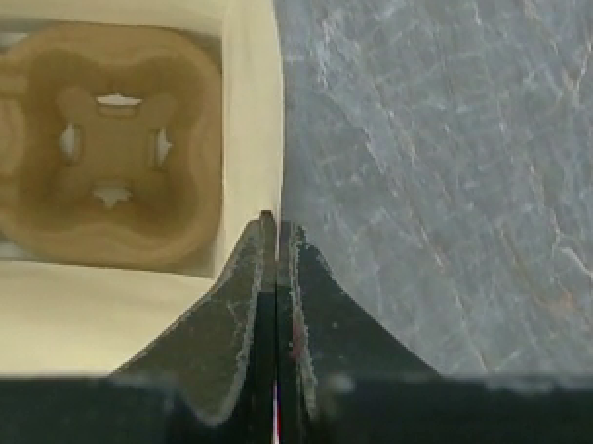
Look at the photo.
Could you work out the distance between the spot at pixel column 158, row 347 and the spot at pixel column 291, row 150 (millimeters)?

351 mm.

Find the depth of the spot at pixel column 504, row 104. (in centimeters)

48.5 cm.

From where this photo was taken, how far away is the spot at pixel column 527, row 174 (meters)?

0.490 m.

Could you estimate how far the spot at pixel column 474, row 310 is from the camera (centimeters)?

47.7 cm.

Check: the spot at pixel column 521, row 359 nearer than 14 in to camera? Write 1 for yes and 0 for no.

0

